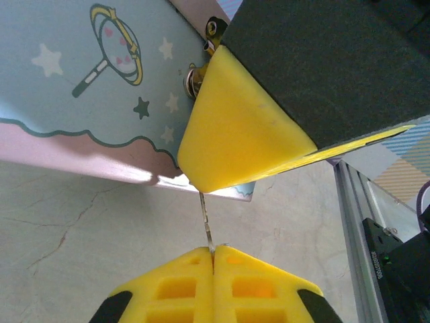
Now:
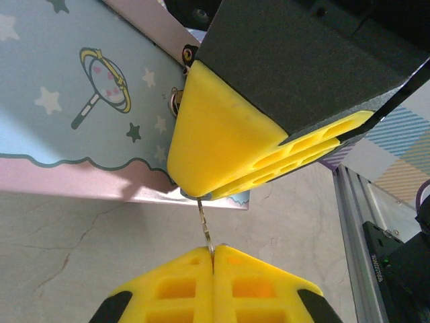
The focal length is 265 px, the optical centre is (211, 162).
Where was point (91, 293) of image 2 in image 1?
[89, 274]
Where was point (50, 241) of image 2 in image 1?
[45, 218]
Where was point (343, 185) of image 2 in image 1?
[344, 181]
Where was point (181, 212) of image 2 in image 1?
[184, 197]
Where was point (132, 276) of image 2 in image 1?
[133, 259]
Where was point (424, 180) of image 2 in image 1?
[424, 181]
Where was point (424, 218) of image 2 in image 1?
[428, 217]
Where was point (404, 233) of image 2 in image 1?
[402, 232]
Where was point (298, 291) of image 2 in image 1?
on the gripper
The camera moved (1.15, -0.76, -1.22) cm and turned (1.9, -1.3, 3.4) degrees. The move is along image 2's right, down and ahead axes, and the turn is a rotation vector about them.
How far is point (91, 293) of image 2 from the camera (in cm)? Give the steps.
In image 1: (89, 274)
Lens distortion: small
With the camera's turn undone = (89, 274) rotated by (-1.9, 1.3, -3.4) degrees = (102, 290)
Disparity in x = 102 − 91 = 11 px
Pixels from centre = 102 − 211 = -109 px
Depth = (focal length × move right − pixels from centre × move ahead) / disparity = (265 × 1.15 − (-109) × (-1.22)) / 11 = (304.75 − 132.98) / 11 = 171.77 / 11 = 15.6 cm
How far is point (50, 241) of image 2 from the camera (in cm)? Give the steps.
In image 1: (45, 218)
Lens distortion: small
With the camera's turn undone = (45, 218) rotated by (-1.9, 1.3, -3.4) degrees = (56, 236)
Disparity in x = 56 − 50 = 6 px, too small to triangulate
Depth by eye ≈ 17.7 cm
